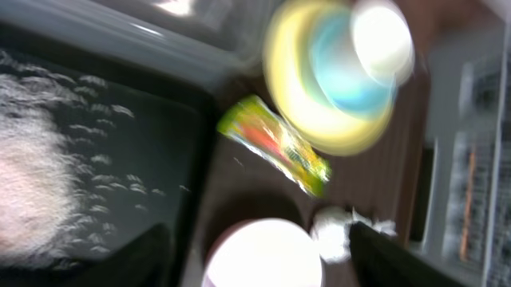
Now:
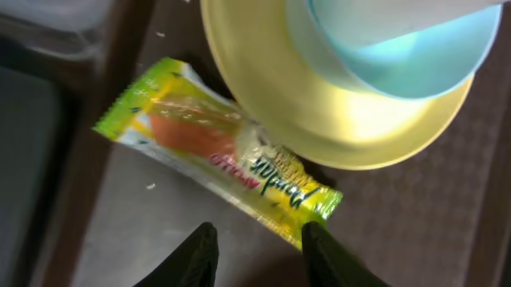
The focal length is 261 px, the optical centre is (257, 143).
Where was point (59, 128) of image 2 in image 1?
[198, 128]
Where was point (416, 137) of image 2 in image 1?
[363, 137]
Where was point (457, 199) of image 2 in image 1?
[386, 173]
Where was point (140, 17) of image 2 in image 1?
[235, 76]
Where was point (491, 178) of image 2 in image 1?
[403, 162]
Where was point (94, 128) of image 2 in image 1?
[218, 128]
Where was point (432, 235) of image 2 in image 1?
[374, 192]
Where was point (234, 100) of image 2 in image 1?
[279, 117]
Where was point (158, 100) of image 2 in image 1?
[244, 115]
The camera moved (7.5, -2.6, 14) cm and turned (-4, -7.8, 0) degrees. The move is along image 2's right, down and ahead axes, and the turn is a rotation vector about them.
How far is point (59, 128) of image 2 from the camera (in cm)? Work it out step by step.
Same point in image 1: (198, 128)
Lens distortion: small
Corrected for the turn = (198, 128) rotated by (4, 7.8, 0) degrees = (234, 110)
Parallax in x = 234 - 59 = 175 px
Pixels from centre = 234 - 257 = -23 px
Depth = (focal length * move right - pixels from centre * move ahead) / parallax = (261 * 7.5 - (-23) * 14) / 175 = (1957.5 - (-322)) / 175 = 2279.5 / 175 = 13.0 cm
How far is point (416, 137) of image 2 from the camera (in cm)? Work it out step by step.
Same point in image 1: (363, 137)
Lens distortion: small
Corrected for the turn = (363, 137) rotated by (4, 7.8, 0) degrees = (408, 118)
Parallax in y = 118 - 137 = -19 px
Pixels from centre = 118 - 143 = -25 px
Depth = (focal length * move down - pixels from centre * move ahead) / parallax = (261 * (-2.6) - (-25) * 14) / (-19) = (-678.6 - (-350)) / (-19) = -328.6 / (-19) = 17.3 cm
